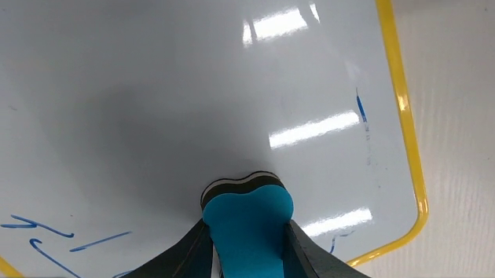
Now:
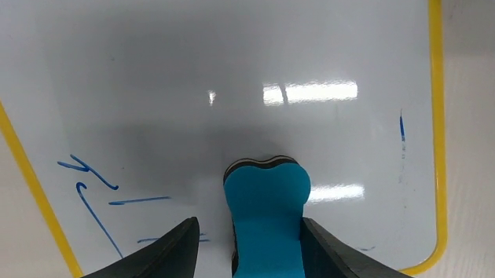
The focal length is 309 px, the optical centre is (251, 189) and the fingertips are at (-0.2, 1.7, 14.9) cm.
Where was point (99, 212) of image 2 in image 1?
[63, 261]
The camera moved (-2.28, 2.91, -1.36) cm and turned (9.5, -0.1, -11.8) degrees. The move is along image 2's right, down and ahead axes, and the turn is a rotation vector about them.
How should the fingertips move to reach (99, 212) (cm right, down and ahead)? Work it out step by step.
Same point in image 1: (63, 261)
Lens distortion: small
With the camera's turn undone = (63, 261) rotated by (-9.5, 0.1, 11.8) degrees = (39, 274)
Shift in y = 274 − 212 = 62 px
Pixels from centre = 274 − 189 = 85 px
Depth = (focal length × move down − pixels from centre × move ahead) ÷ shift = (309 × 2.91 − 85 × (-1.36)) ÷ 62 = (899.19 − (-115.6)) ÷ 62 = 1014.79 ÷ 62 = 16.4 cm
Right of the camera = (x − centre x) × depth ÷ focal length = (99 − 251) × 16.4 ÷ 309 = -8.1 cm
Down from the camera = (y − centre y) × depth ÷ focal length = (212 − 189) × 16.4 ÷ 309 = 1.2 cm
Offset = (right, down, depth) − fingertips = (-8.1, 1.2, 16.4) − (-0.2, 1.7, 14.9) = (-7.9, -0.5, 1.5) cm
Is that point where the fingertips would close? no
